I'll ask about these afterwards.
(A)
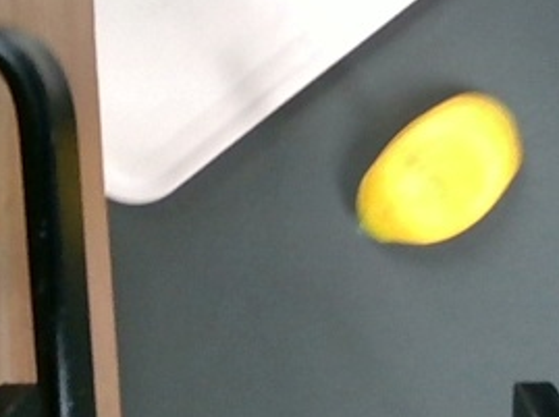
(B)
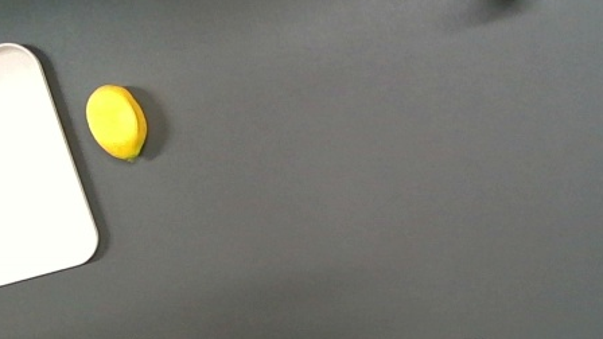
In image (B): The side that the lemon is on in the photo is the left.
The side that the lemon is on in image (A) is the right.
